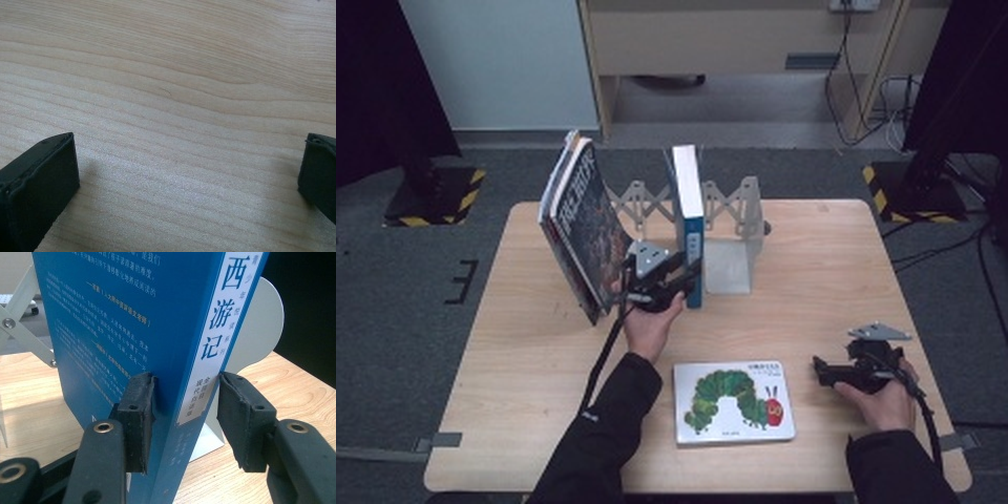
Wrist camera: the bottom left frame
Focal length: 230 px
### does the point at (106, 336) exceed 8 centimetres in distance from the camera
yes

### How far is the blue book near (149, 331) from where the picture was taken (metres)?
It's roughly 0.087 metres from the lens.

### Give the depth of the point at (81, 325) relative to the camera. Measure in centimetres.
It's about 15.9 centimetres away.

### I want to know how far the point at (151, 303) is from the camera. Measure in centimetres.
8.2 centimetres.

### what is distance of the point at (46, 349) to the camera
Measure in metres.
It's 0.232 metres away.

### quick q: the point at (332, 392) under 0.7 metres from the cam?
yes

